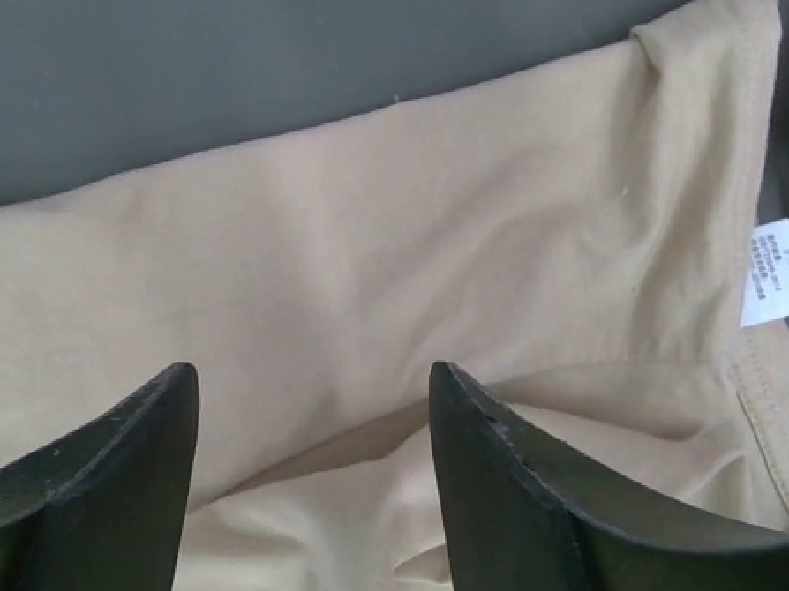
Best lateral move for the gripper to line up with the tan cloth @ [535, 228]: right.
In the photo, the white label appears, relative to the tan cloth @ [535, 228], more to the right.
